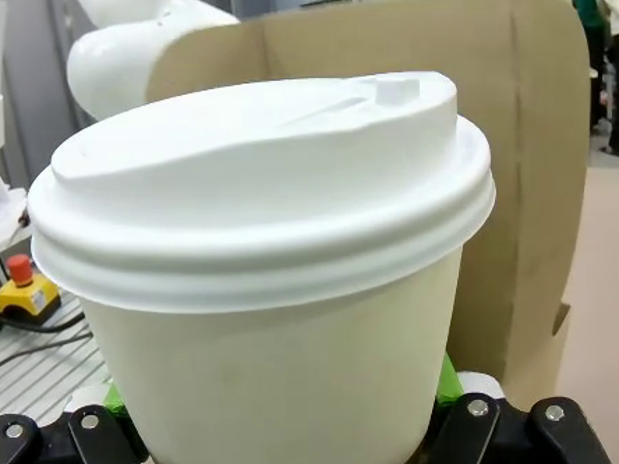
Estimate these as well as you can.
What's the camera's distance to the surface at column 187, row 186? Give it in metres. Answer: About 0.06 metres
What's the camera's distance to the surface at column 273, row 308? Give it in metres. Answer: About 0.06 metres
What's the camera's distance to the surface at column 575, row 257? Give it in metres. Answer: About 0.44 metres
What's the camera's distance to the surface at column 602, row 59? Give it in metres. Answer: About 3.81 metres
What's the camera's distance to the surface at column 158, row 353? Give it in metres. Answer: About 0.07 metres
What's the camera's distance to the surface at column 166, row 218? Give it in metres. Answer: About 0.06 metres
